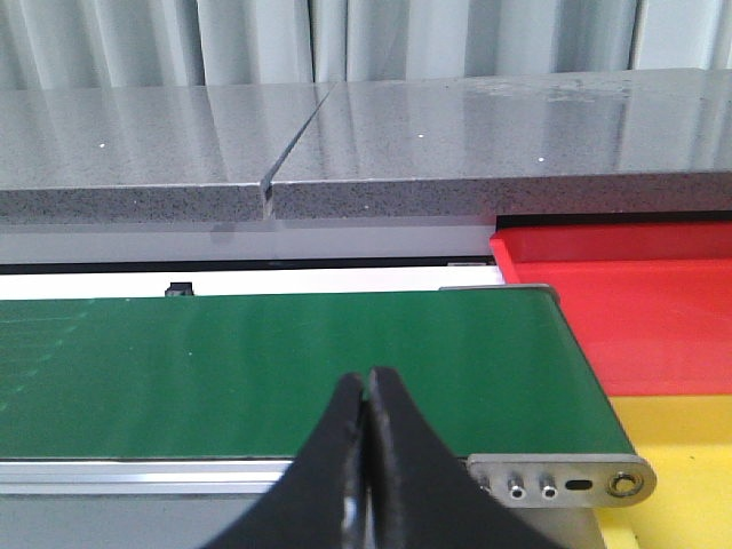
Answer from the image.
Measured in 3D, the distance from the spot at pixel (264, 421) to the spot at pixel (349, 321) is 3.8in.
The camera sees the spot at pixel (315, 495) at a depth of 2.8in.
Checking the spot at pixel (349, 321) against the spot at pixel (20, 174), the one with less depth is the spot at pixel (349, 321).
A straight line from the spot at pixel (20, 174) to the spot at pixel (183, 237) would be 7.1in long.
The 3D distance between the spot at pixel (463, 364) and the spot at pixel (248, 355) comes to 4.9in.
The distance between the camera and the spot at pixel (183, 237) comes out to 22.5in.
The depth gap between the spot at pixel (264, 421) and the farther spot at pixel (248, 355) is 2.0in.
